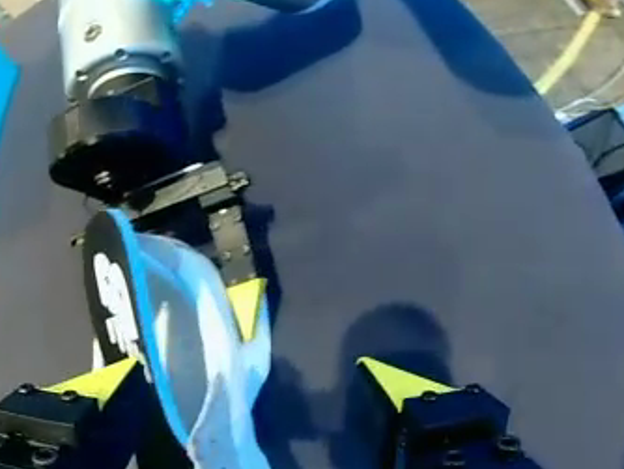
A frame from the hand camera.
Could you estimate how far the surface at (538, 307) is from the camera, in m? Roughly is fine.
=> 0.24 m
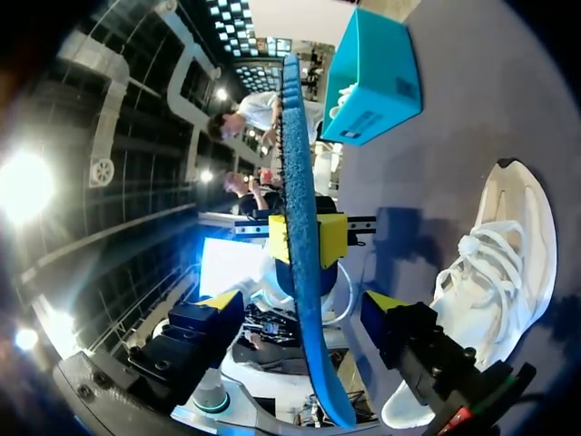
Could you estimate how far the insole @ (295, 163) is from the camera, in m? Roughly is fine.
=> 0.04 m
